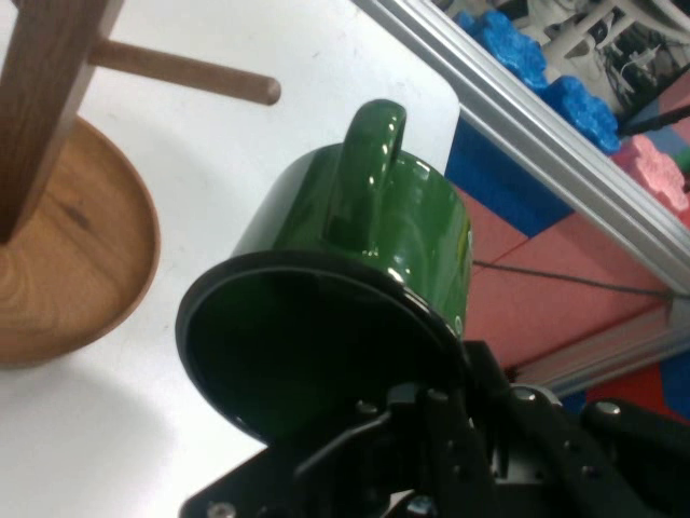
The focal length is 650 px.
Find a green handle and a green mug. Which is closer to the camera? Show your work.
Green handle: at (370, 150), depth: about 15.3 cm
Green mug: at (334, 307), depth: about 20.8 cm
Comparison: 15.3 < 20.8
Closer: green handle
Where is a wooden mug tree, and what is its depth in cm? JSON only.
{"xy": [80, 240], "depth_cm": 33.7}
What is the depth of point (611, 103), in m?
2.383
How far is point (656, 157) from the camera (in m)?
1.043
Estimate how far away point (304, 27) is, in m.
0.554
